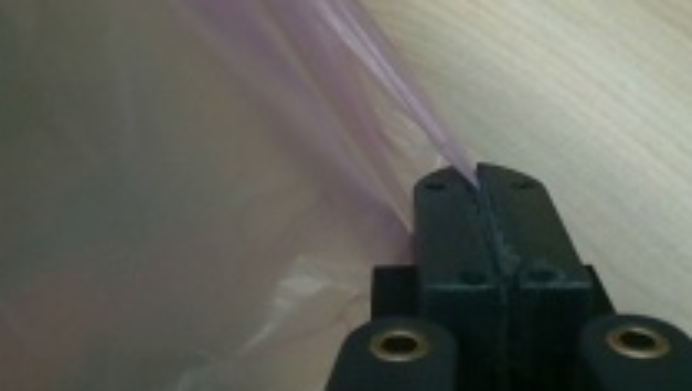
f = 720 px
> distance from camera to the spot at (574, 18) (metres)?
Around 0.239 m
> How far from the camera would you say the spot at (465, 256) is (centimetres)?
Around 8.7 cm
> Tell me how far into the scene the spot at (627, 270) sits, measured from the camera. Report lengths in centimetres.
Around 19.9 cm
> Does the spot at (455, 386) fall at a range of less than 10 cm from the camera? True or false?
True
